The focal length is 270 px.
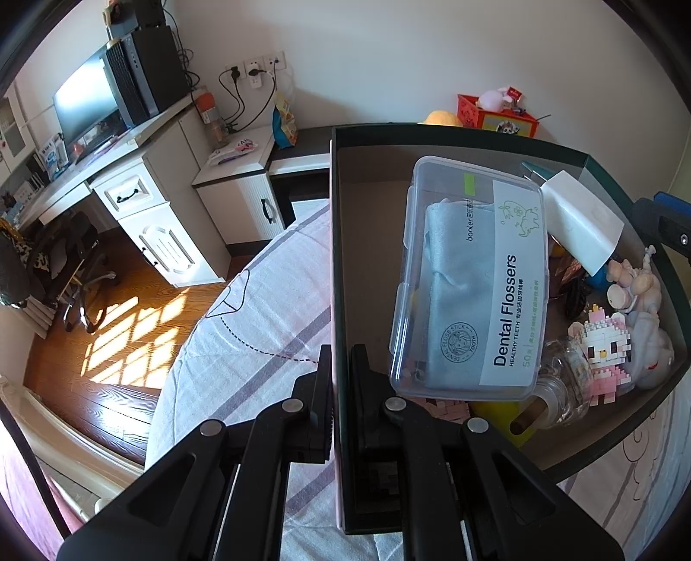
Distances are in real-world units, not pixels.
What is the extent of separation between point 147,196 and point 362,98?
913 mm

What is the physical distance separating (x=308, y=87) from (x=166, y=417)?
116.7 cm

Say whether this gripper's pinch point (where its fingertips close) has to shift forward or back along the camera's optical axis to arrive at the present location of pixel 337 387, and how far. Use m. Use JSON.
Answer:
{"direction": "back", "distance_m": 0.048}

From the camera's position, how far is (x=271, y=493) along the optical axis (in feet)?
0.143

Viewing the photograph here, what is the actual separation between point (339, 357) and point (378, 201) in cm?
14.6

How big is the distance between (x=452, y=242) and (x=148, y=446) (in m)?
0.197

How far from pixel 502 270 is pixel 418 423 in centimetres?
5.5

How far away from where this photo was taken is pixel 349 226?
0.184 meters

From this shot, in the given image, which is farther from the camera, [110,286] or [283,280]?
[110,286]

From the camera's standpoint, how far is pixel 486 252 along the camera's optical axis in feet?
0.255

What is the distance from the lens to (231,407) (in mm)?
125

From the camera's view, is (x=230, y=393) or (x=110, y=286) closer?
(x=230, y=393)

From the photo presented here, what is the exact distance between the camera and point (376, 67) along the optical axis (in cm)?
80.4

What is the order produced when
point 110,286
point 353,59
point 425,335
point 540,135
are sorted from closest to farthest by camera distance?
point 425,335, point 353,59, point 540,135, point 110,286

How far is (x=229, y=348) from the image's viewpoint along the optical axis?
0.479ft

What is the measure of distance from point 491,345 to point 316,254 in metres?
0.131

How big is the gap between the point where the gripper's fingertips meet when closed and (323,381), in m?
0.045

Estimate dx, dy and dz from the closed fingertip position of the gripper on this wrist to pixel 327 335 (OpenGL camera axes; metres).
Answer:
(-0.007, 0.006, -0.016)

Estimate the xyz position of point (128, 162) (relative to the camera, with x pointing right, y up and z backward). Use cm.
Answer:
(-63.0, 36.2, -53.9)

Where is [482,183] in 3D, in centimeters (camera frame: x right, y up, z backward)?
(5.0, 3.6, -7.9)

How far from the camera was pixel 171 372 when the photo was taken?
14.4 centimetres

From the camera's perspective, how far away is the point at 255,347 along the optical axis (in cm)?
14.5

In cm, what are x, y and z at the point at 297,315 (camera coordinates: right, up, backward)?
(-2.5, -1.8, -15.6)

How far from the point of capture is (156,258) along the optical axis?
91.5 centimetres

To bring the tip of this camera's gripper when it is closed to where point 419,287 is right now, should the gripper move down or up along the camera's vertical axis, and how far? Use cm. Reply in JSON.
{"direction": "up", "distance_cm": 3.4}

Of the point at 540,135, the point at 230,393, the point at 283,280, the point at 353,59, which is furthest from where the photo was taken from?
the point at 540,135

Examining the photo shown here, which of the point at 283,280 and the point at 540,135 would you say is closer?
the point at 283,280
